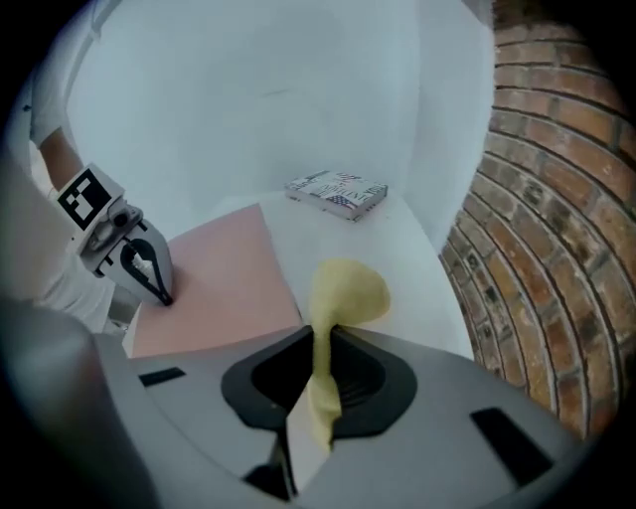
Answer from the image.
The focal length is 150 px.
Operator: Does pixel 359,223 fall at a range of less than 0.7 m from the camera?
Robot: yes
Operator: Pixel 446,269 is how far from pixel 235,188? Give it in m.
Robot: ~0.889 m
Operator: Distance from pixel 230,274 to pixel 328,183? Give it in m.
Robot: ~0.334 m
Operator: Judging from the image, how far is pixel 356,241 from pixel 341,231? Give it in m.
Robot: ~0.040 m
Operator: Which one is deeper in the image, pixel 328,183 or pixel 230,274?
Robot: pixel 328,183
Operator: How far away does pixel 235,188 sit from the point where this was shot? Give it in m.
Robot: ~0.570 m
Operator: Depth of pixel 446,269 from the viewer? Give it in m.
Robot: ~0.435 m
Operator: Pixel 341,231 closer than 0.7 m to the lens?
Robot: yes
